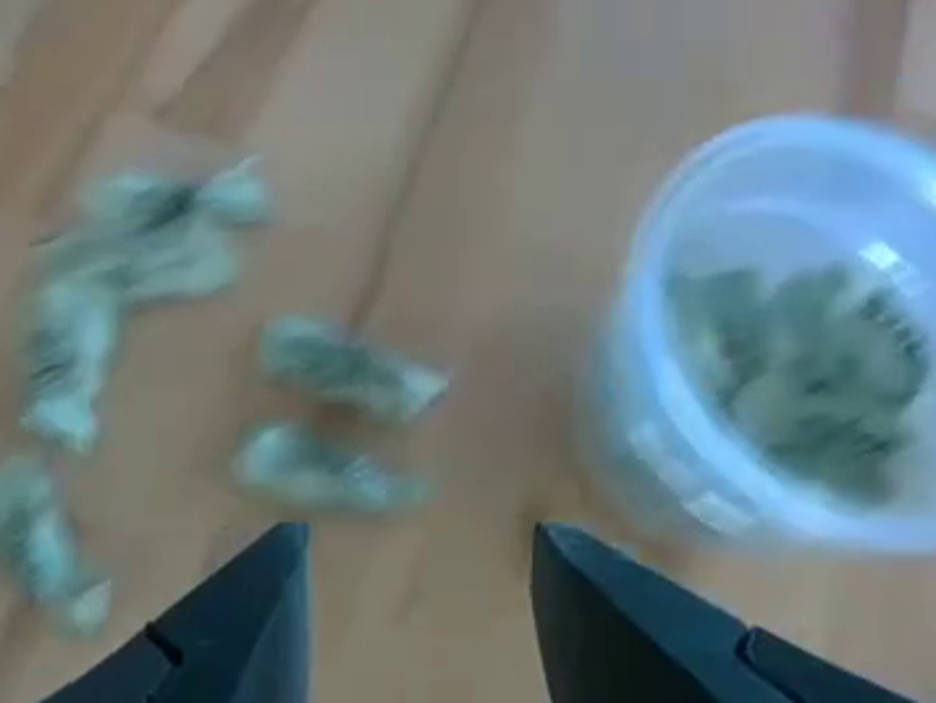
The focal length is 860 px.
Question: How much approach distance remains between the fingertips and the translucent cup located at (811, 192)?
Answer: 13.1 centimeters in the pointing direction.

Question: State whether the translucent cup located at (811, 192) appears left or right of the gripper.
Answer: For the translucent cup located at (811, 192), it's right.

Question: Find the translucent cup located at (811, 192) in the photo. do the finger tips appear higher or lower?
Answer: The finger tips are lower in the photo.

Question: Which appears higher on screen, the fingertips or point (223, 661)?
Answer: The fingertips are higher in the image.

